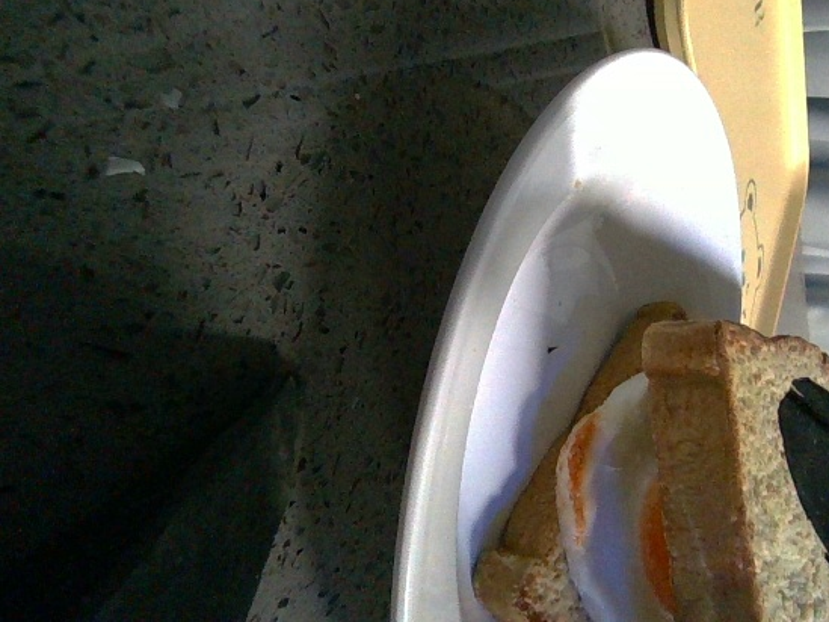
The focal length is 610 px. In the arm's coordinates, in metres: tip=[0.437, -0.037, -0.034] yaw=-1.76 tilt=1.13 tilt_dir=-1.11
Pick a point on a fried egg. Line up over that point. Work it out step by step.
Fried egg: at (604, 501)
Where the gripper would land: (385, 379)
Gap right in the image ≈ 0.055 m
Gap up in the image ≈ -0.033 m
Image right, in the arm's axes = (cos(yaw), sin(yaw)) = (cos(-1.76), sin(-1.76)) = (-0.188, -0.982)
Image up, in the arm's axes = (-sin(yaw), cos(yaw)) = (0.982, -0.188)
Move = gap right × image right + gap up × image up = 0.055 × (-0.188, -0.982) + (-0.033) × (0.982, -0.188) = (-0.043, -0.048) m
Goal = tip + move = (0.437, -0.037) + (-0.043, -0.048) = (0.394, -0.085) m
Length of the move = √((-0.043)² + (-0.048)²) = 0.064 m
Lined up to begin with (within 0.02 m)? 0.064 ≥ 0.02, so no
